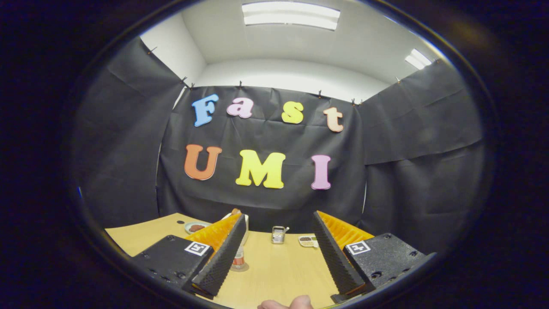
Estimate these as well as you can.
Give me the depth of pixel (318, 78). Answer in cm. Digits only.
Answer:
160.0
Give me the depth of pixel (224, 151). Answer in cm. Digits only.
Answer:
106.3
Give me the depth of the small metal rack @ (278, 234). Answer in cm. Digits only.
Answer:
67.1
Give me the depth of the tray @ (308, 241). Answer in cm. Digits only.
Answer:
64.2
Give me the depth of the white wall @ (283, 80). Answer in cm. Digits only.
Answer:
156.0
